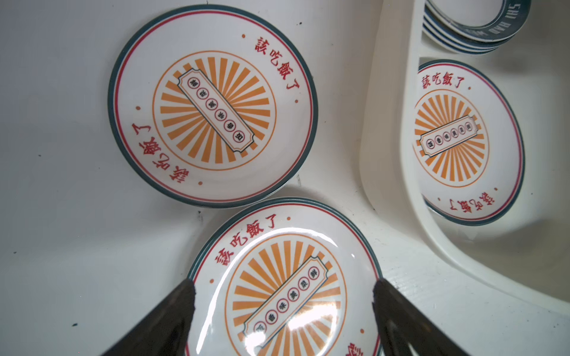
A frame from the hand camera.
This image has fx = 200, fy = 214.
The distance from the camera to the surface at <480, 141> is 24.7 cm.
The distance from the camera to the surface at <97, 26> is 18.5 cm.
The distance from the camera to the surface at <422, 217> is 12.3 cm.
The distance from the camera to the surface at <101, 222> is 16.5 cm.
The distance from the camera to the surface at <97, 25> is 18.5 cm.
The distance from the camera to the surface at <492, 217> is 22.0 cm.
